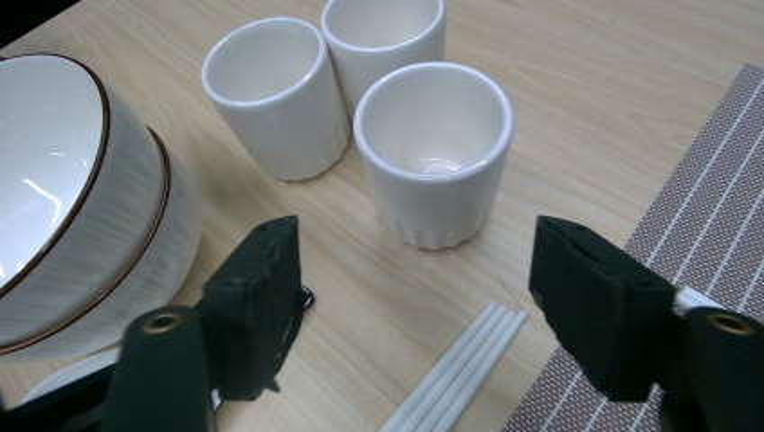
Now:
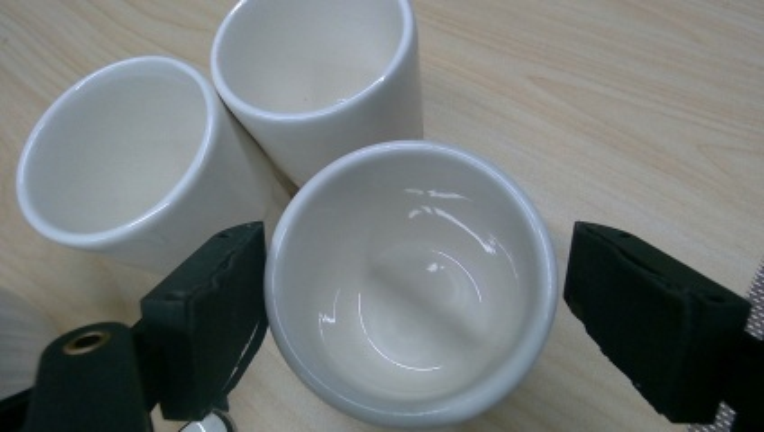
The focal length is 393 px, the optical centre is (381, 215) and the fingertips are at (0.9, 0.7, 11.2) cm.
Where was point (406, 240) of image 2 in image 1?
[433, 139]
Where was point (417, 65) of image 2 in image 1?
[444, 33]
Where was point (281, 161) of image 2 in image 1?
[351, 91]
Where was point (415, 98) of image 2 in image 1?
[441, 51]
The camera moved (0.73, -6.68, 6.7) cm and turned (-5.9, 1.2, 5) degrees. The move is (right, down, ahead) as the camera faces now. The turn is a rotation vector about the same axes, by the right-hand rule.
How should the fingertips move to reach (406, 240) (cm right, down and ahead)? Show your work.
In image 1: (433, 139)
Lens distortion: small
Without the rotation = (433, 139) rotated by (5.9, -1.2, -5) degrees = (417, 92)
Parallax in y = 92 − 240 = -148 px
Pixels from centre = 92 − 215 = -123 px
Depth = (focal length × move down − pixels from centre × move ahead) ÷ parallax = (393 × (-6.68) − (-123) × 6.7) ÷ (-148) = (-2625.24 − (-824.1)) ÷ (-148) = -1801.14 ÷ (-148) = 12.2 cm
Right of the camera = (x − centre x) × depth ÷ focal length = (406 − 381) × 12.2 ÷ 393 = 0.8 cm
Down from the camera = (y − centre y) × depth ÷ focal length = (240 − 215) × 12.2 ÷ 393 = 0.8 cm
Offset = (right, down, depth) − fingertips = (0.8, 0.8, 12.2) − (0.9, 0.7, 11.2) = (-0.1, 0.1, 1.0) cm
Between the fingers? maybe
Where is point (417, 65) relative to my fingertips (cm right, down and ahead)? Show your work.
In image 1: (444, 33)
Lens distortion: small
Without the rotation = (444, 33) rotated by (5.9, -1.2, -5) degrees = (420, -23)
Parallax in y = -23 − 65 = -88 px
Pixels from centre = -23 − 215 = -238 px
Depth = (focal length × move down − pixels from centre × move ahead) ÷ parallax = (393 × (-6.68) − (-238) × 6.7) ÷ (-88) = (-2625.24 − (-1594.6)) ÷ (-88) = -1030.64 ÷ (-88) = 11.7 cm
Right of the camera = (x − centre x) × depth ÷ focal length = (417 − 381) × 11.7 ÷ 393 = 1.1 cm
Down from the camera = (y − centre y) × depth ÷ focal length = (65 − 215) × 11.7 ÷ 393 = -4.5 cm
Offset = (right, down, depth) − fingertips = (1.1, -4.5, 11.7) − (0.9, 0.7, 11.2) = (0.2, -5.2, 0.5) cm
Between the fingers? no
